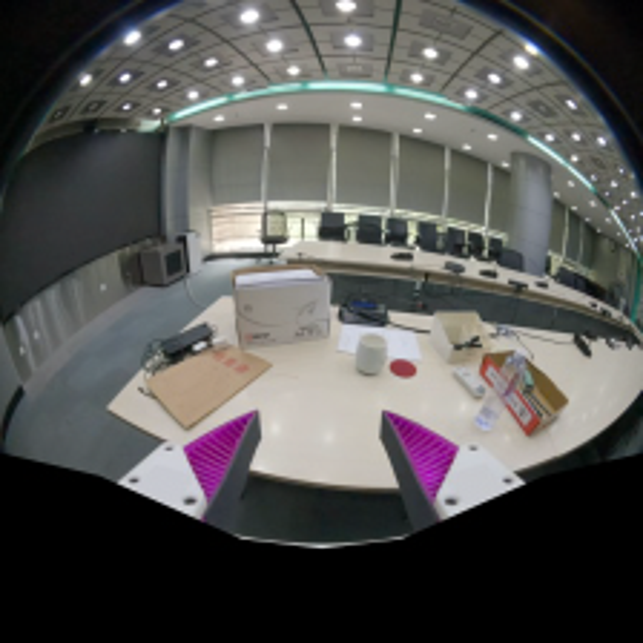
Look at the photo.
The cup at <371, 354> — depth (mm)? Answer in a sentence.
Relative to the camera, the cup at <371, 354> sits at a depth of 694mm.
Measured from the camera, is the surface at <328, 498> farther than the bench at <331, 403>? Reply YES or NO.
YES
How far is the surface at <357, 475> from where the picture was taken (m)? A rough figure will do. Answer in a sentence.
From the lens, the surface at <357, 475> is about 0.43m away.
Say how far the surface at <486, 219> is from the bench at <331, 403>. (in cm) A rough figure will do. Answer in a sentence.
The distance separating the surface at <486, 219> and the bench at <331, 403> is roughly 675cm.
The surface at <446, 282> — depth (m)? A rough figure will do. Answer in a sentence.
The depth of the surface at <446, 282> is 2.03m.
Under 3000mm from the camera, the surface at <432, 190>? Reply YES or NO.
NO
